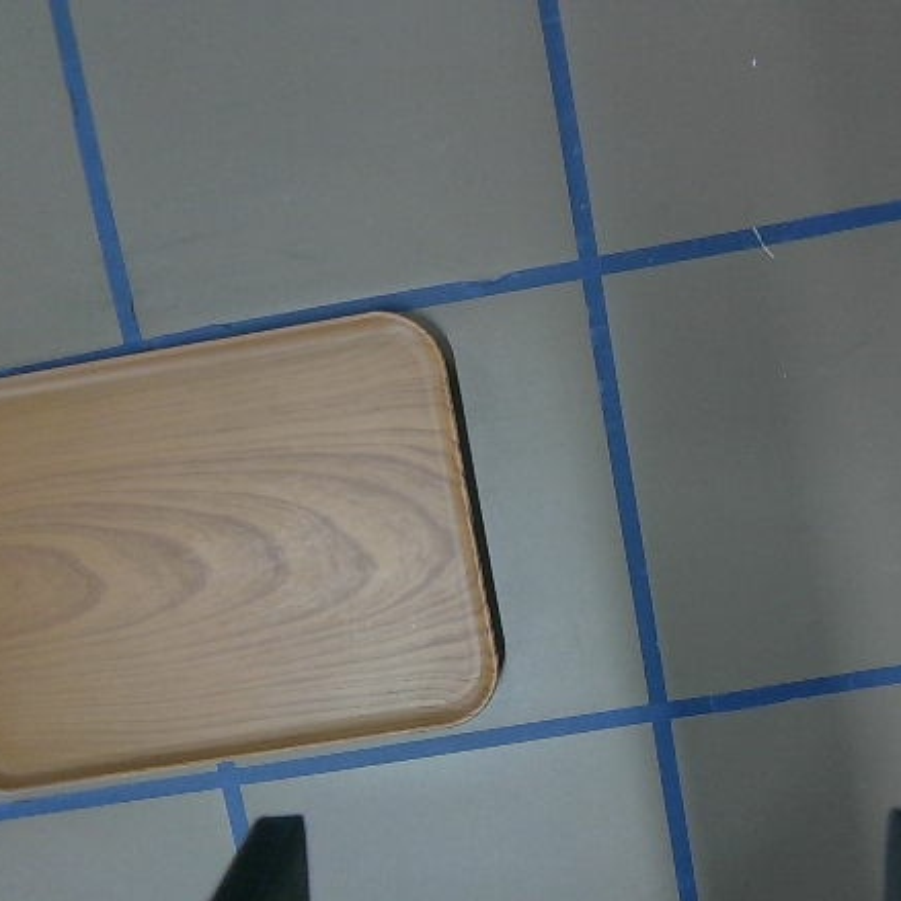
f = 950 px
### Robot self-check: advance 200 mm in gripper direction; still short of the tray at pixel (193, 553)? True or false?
True.

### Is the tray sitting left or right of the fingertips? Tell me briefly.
Should be left.

